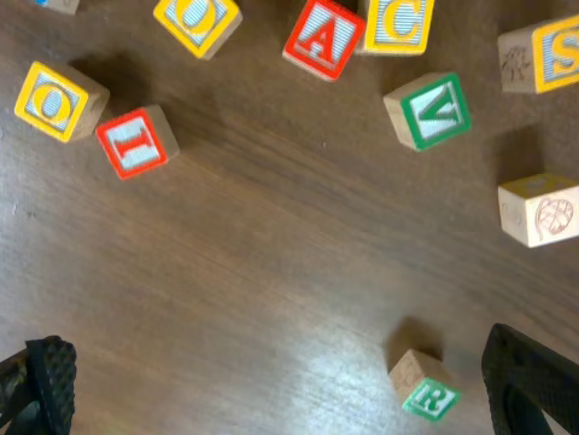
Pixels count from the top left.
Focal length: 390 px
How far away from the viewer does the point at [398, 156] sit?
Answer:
Somewhere near 24.1 cm.
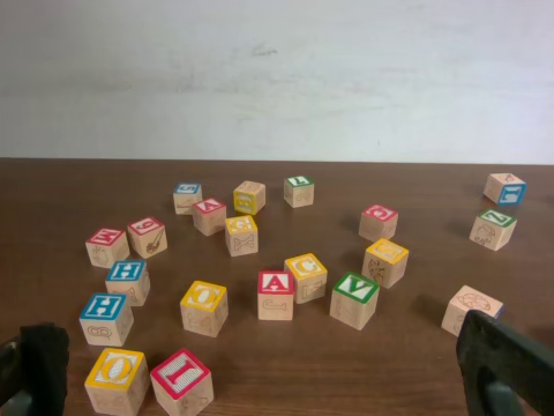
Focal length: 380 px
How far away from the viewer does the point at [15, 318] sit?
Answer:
Somewhere near 32.1 cm.
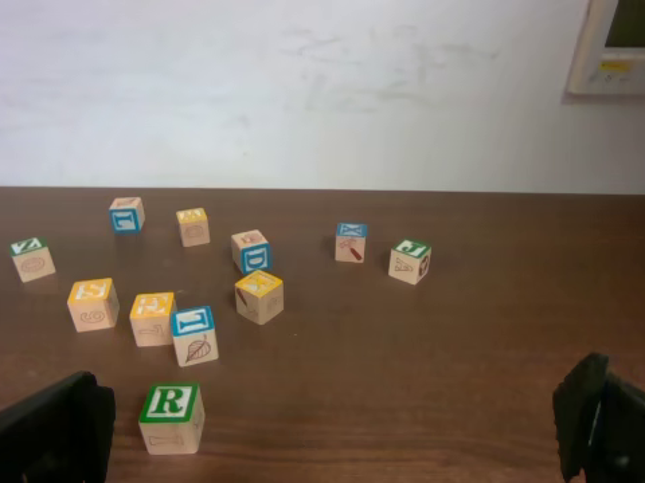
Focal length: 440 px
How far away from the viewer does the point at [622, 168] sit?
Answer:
Somewhere near 62.3 cm.
